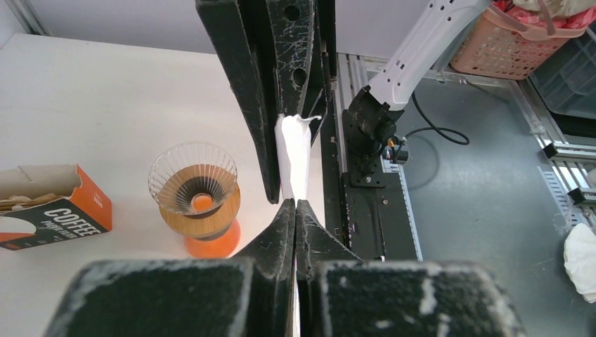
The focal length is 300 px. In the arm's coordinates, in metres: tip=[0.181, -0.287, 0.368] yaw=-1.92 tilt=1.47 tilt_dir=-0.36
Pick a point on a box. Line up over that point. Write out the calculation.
Box: pixel (55, 203)
Going straight down, the gripper lands at: (269, 315)
Gap right in the picture ≈ -0.273 m
Gap up in the picture ≈ 0.101 m
Picture right, in the arm's axes = (cos(yaw), sin(yaw)) = (cos(-1.92), sin(-1.92)) = (-0.342, -0.940)
Picture up, in the arm's axes = (-sin(yaw), cos(yaw)) = (0.940, -0.342)
Move = gap right × picture right + gap up × picture up = -0.273 × (-0.342, -0.940) + 0.101 × (0.940, -0.342) = (0.188, 0.222) m
New position = tip + move = (0.181, -0.287) + (0.188, 0.222) = (0.369, -0.065) m
Distance to move = √(0.188² + 0.222²) = 0.291 m
Already lined up (within 0.02 m)? 0.291 ≥ 0.02, so no
